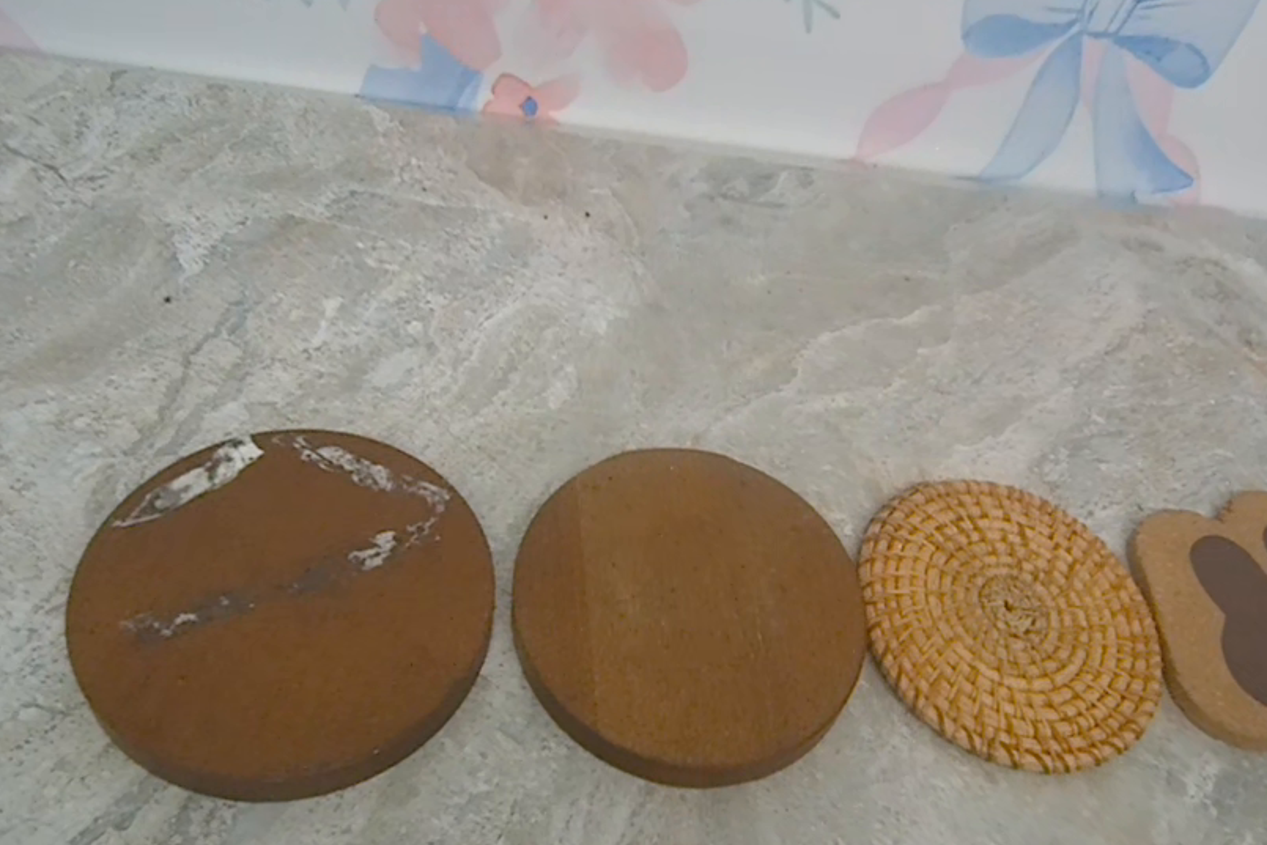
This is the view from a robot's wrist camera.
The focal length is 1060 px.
* **the plain brown disc @ (x=682, y=587) - width:** 4 inches
* **point-to-point distance the plain brown disc @ (x=682, y=587)–the scuffed brown disc @ (x=284, y=594):** 4 inches
* **camera depth of the plain brown disc @ (x=682, y=587):** 13 inches
